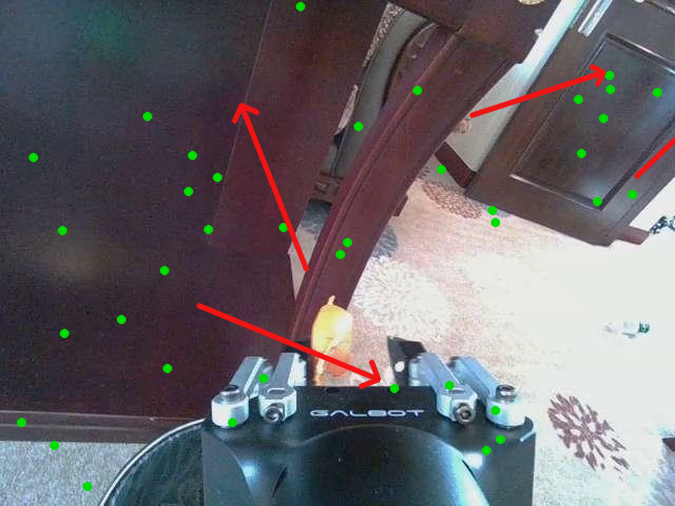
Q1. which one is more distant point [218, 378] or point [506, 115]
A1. point [506, 115]

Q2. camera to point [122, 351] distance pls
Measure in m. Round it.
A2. 0.7 metres

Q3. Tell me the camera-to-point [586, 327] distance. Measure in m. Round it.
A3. 1.4 metres

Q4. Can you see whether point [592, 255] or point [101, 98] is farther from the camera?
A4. point [592, 255]

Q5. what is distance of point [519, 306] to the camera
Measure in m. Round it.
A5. 1.4 metres

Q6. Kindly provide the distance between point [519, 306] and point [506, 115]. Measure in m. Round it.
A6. 0.9 metres

